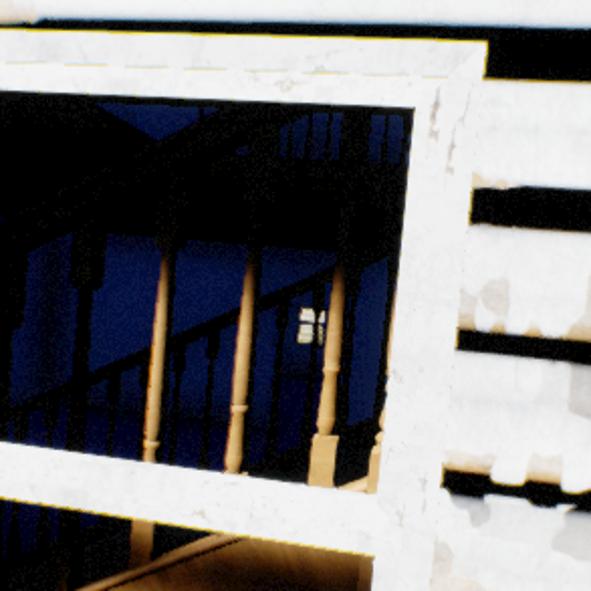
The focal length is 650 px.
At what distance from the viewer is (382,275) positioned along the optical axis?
11.1 metres

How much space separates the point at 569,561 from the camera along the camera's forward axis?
94 cm

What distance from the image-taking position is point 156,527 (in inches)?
54.9

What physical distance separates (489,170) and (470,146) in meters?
0.05

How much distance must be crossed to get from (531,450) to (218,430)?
1030 cm

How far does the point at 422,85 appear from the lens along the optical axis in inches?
41.2

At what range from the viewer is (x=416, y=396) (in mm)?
1014

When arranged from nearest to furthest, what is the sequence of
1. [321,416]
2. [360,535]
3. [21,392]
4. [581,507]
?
1. [581,507]
2. [360,535]
3. [321,416]
4. [21,392]

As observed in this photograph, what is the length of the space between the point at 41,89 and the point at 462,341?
0.86m

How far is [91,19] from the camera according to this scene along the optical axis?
4.02ft

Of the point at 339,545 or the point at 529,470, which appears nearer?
the point at 529,470

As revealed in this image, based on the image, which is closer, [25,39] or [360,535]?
[360,535]

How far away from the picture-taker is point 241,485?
3.60ft

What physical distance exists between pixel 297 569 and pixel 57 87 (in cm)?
101

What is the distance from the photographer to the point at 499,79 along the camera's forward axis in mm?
1020

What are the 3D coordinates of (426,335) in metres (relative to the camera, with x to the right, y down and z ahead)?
(0.22, 0.07, 1.02)

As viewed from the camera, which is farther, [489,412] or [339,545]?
[339,545]

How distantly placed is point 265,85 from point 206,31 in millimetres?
145

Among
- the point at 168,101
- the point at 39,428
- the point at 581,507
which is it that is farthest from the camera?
the point at 39,428

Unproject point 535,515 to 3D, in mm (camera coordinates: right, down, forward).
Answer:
(386, 352, 964)

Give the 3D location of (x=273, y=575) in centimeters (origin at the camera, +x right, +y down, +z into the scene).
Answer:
(-4, 58, 130)

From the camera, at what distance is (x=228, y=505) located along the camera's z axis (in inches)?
43.4

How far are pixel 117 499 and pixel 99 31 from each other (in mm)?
834
